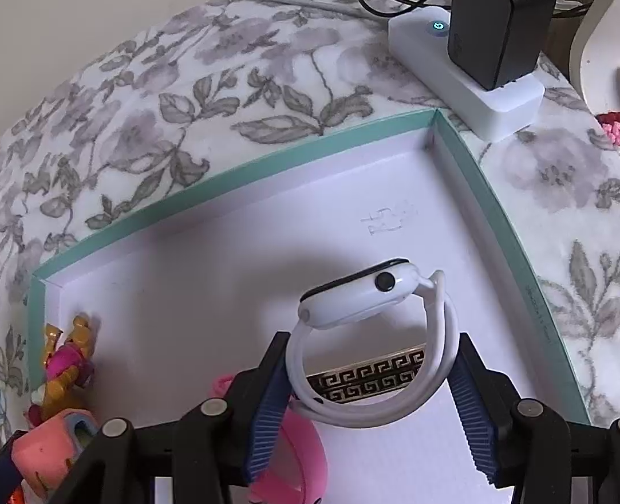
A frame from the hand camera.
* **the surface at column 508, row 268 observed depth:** 143mm
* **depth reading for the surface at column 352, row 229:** 182mm
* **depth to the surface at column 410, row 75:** 217mm
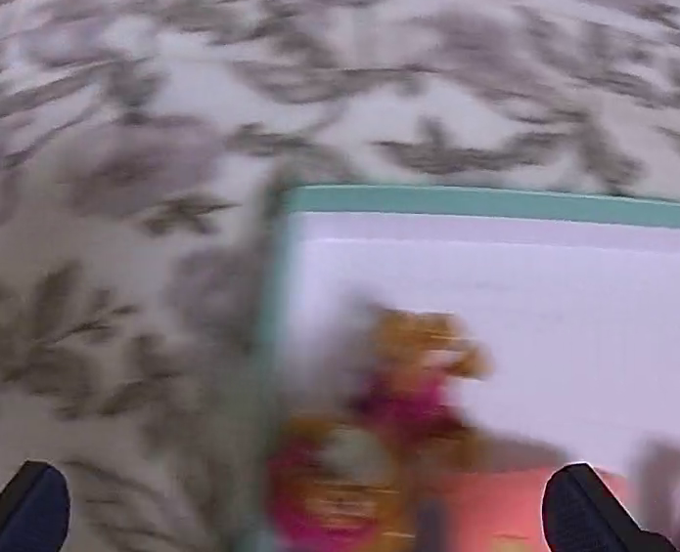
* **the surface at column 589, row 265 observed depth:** 219mm
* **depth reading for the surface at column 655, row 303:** 213mm
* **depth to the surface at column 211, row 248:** 226mm
